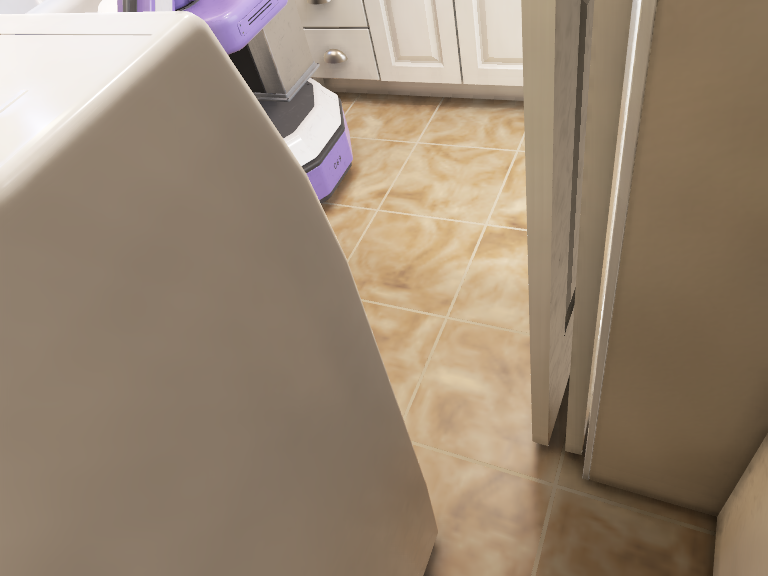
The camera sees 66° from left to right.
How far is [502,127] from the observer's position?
1.848 m

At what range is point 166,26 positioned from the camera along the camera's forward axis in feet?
1.059

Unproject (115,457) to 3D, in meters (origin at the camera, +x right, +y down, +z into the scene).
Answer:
(-0.152, 0.096, 0.333)

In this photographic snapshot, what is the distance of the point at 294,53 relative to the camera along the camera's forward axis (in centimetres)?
171.5

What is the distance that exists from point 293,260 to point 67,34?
0.685 ft

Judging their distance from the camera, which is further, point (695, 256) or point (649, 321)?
point (649, 321)

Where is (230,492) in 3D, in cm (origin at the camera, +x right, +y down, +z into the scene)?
(-11.5, 15.4, 44.2)

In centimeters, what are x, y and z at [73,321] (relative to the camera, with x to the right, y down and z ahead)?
(-15.5, 1.7, 29.2)

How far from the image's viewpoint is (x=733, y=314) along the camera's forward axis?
0.646 meters

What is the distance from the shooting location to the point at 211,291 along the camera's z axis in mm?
382

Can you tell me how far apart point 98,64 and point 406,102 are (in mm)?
1842

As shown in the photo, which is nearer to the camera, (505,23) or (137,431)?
(137,431)

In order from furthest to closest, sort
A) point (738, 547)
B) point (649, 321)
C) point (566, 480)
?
point (566, 480)
point (738, 547)
point (649, 321)

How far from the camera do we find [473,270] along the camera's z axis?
1.479 metres

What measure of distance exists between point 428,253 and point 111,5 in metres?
1.453

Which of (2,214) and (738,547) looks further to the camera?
(738,547)

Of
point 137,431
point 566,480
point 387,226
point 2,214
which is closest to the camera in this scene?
point 2,214

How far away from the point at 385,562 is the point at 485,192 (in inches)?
43.71

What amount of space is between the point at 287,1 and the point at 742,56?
1.309 m

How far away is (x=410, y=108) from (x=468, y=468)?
131.2 centimetres

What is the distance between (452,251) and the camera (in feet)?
5.042

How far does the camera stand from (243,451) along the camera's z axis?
44.8 cm

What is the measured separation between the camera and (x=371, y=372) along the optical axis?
2.122 feet
